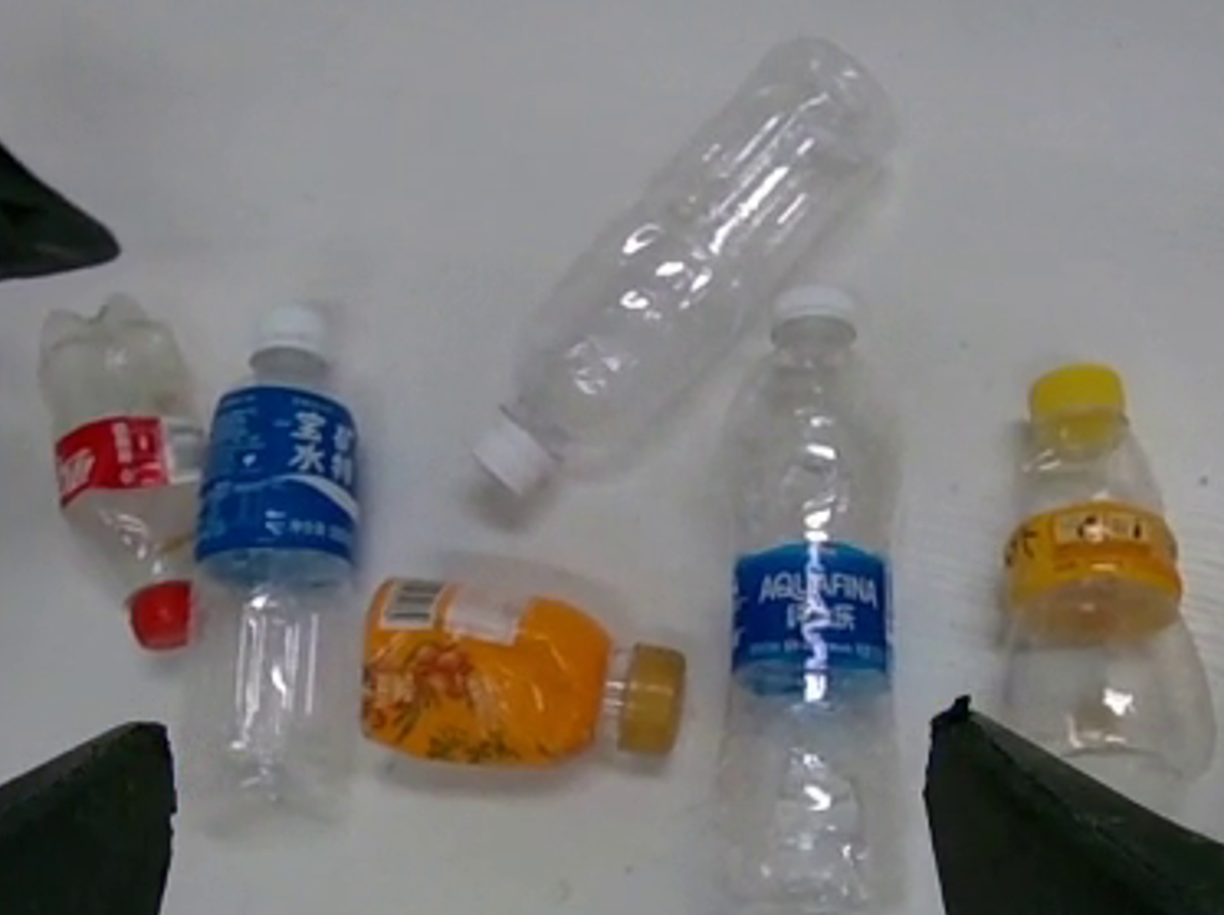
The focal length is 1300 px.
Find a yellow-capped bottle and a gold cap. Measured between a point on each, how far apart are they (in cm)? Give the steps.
Yellow-capped bottle: pixel (1100, 673), depth ≈ 41.9 cm
Gold cap: pixel (648, 723), depth ≈ 46.2 cm
Gap in the image plane ≈ 14.6 cm
Depth gap = 46.2 − 41.9 = 4.3 cm
Total distance = √(gap in the image plane² + depth gap²) = √(14.6² + 4.3²) = 15.2 cm
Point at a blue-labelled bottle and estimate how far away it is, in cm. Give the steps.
Location: (808, 755)
Edges: (736, 603), (887, 603)
Size in pixels = 887 − 736 = 151 px
True size ≈ 5.0 cm
Depth = focal length × true size ÷ size in pixels = 1300 × 5.0 ÷ 151 = 43.0 cm
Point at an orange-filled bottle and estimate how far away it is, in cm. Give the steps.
Location: (490, 680)
Edges: (364, 664), (681, 695)
Size in pixels = √((681 − 364)² + (695 − 664)²) = 319 px
True size ≈ 11.3 cm
Depth = focal length × true size ÷ size in pixels = 1300 × 11.3 ÷ 319 = 46.1 cm
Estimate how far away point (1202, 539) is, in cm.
45.7
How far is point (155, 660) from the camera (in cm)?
56.8
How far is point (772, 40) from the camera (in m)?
0.566
